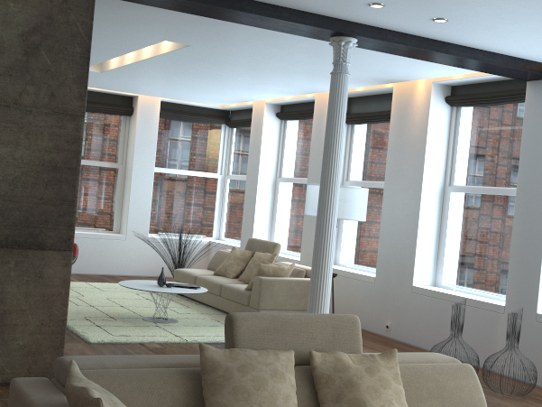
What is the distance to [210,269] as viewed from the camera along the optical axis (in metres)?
11.7

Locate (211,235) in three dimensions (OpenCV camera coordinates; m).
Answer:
(-1.07, 0.58, 14.31)

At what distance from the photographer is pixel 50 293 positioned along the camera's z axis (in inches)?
229

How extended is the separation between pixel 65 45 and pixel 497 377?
16.7ft

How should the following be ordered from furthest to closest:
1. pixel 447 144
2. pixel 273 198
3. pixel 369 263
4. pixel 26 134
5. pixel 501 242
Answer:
pixel 273 198 > pixel 369 263 > pixel 447 144 > pixel 501 242 > pixel 26 134

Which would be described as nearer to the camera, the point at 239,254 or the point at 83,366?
the point at 83,366

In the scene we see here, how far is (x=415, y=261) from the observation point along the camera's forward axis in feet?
30.3

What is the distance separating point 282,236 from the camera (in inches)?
491

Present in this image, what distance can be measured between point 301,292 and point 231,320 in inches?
223

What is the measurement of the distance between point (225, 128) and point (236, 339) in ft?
34.9

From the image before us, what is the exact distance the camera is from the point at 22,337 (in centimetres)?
572

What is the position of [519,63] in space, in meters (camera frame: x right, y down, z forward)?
(2.24, -1.27, 7.40)

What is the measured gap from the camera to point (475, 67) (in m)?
7.47

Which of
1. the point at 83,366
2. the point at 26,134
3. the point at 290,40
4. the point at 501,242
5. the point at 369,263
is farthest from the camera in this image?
the point at 369,263

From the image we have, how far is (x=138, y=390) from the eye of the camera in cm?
357

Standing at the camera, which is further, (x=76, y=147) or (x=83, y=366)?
(x=76, y=147)

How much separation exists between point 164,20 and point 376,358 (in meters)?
4.00

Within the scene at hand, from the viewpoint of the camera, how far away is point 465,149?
920 cm

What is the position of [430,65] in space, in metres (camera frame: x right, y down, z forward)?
(1.60, -1.39, 8.14)

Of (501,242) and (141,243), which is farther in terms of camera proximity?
(141,243)

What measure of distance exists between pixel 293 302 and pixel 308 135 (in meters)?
3.40

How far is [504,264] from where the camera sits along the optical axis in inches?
335

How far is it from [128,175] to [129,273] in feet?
5.39
